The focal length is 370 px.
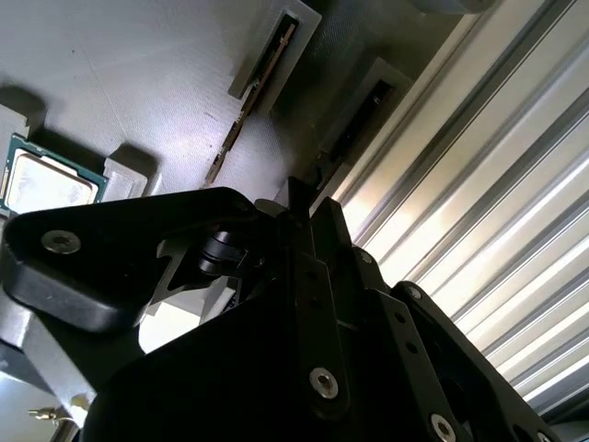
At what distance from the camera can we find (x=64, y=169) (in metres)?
0.14

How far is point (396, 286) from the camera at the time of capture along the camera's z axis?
4.57 inches

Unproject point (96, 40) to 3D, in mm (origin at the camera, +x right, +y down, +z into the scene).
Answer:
(-72, -66, 132)

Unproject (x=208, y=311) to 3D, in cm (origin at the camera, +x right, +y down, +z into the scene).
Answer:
(-4.1, 4.4, 17.3)

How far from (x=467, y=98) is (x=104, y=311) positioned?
0.481ft

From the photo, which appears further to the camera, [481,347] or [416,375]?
[481,347]

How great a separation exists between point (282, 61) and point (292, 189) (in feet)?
0.15

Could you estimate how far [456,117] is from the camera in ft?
0.49

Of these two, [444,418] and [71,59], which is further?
[71,59]

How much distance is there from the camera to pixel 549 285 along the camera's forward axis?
0.643 feet

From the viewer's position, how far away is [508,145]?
0.15m

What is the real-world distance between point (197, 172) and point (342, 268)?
80 millimetres

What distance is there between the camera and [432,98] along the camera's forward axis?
0.476 feet

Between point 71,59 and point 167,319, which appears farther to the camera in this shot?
point 167,319

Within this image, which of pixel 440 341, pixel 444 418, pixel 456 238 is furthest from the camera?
pixel 456 238

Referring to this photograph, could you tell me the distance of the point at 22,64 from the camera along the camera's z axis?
13.5 centimetres

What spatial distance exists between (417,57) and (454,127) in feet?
0.11

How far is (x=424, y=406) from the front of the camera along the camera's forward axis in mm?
63

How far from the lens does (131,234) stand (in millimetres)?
82

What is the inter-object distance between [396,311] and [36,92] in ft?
0.50

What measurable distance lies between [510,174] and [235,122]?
0.12 metres

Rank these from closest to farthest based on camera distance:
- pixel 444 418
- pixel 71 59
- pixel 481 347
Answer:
pixel 444 418 → pixel 71 59 → pixel 481 347

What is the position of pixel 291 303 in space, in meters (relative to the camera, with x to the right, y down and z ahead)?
(0.000, 0.018, 0.078)
